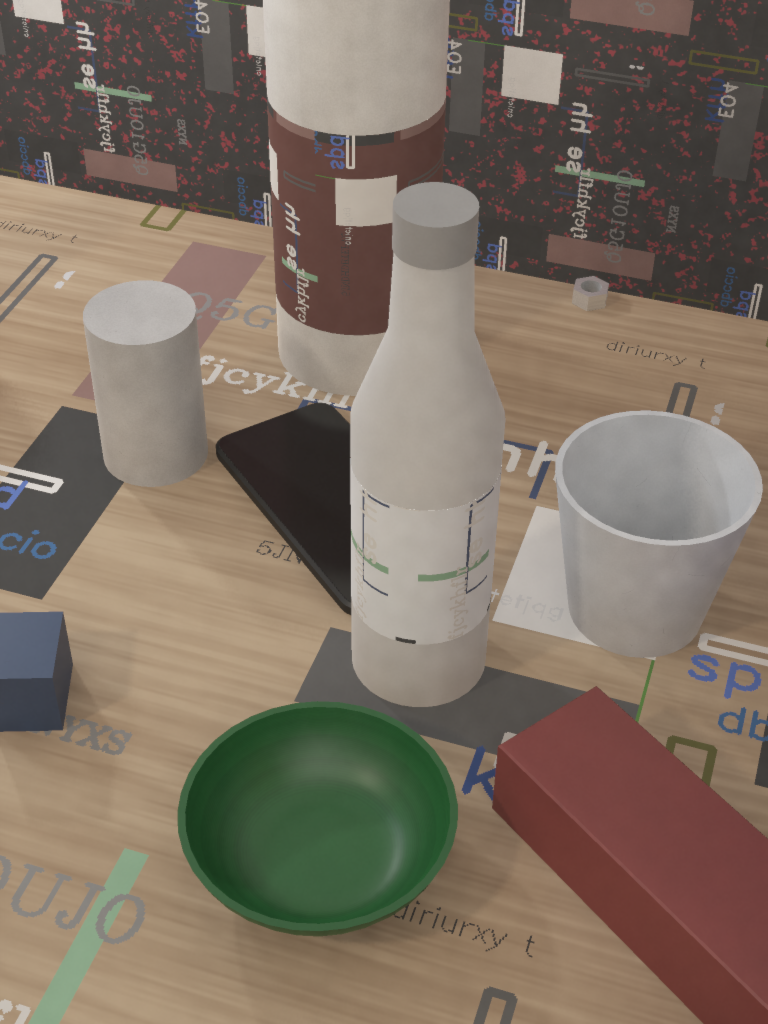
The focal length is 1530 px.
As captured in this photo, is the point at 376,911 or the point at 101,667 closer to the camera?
the point at 376,911

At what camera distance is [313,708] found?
62.1 cm

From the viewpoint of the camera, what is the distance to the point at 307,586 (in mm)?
715

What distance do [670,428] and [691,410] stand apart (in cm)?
13.9

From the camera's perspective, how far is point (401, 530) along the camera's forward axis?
59.3cm

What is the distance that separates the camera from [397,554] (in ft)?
1.976

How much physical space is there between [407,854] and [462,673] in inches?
3.60

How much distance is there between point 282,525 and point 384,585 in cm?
12.9

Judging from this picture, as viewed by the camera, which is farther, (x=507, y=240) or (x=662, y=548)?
(x=507, y=240)

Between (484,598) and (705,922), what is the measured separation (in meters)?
0.164

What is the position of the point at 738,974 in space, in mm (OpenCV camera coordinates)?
(121, 158, 521)

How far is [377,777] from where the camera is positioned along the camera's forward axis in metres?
0.620

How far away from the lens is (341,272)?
2.527ft

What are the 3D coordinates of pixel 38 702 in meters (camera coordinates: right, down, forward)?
(-0.144, 0.080, 0.637)

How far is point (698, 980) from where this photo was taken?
1.776ft

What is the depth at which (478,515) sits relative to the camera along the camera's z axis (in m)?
0.596

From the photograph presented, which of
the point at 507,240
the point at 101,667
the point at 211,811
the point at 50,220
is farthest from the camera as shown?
the point at 507,240
